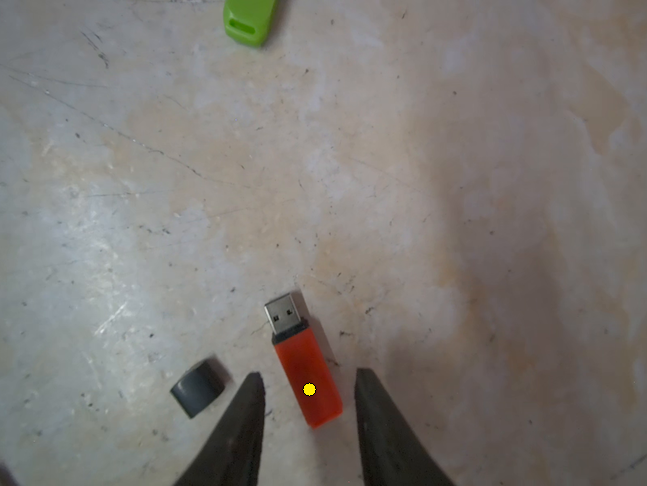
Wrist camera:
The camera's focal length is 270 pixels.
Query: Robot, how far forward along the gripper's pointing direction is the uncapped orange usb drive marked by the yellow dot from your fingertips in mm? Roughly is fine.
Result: 14
